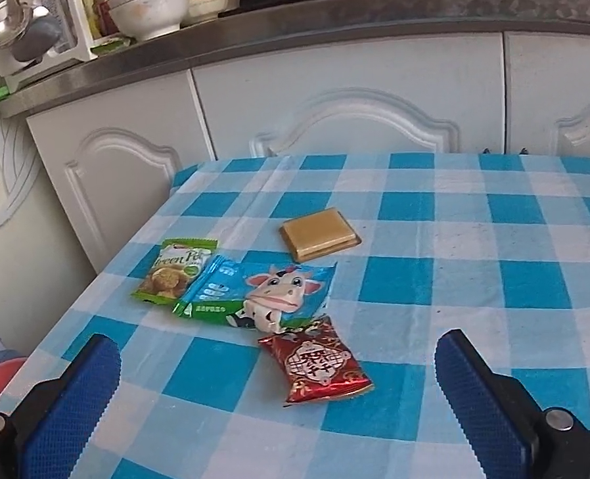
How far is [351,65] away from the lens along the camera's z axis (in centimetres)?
45.7

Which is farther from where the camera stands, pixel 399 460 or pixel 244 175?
pixel 244 175

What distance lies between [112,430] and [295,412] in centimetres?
12.5

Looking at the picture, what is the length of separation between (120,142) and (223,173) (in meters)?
0.214

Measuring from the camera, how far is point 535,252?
305 millimetres

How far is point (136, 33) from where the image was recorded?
20.27 inches

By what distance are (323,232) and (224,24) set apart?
0.943ft

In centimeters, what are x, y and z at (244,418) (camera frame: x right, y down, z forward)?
(-3.0, 11.1, 23.2)

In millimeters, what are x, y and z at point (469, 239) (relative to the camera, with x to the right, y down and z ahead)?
(155, 1, 338)

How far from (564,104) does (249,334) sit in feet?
1.491

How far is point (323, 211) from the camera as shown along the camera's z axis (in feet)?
1.310

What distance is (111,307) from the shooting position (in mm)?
340

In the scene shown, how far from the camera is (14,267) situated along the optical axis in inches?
27.91

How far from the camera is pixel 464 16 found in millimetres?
364

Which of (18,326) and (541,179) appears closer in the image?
(541,179)

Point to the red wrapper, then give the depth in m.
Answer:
(318, 363), 0.238 m

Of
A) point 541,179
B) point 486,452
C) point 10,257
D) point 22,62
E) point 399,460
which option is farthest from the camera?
point 10,257

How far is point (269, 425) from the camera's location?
0.227m
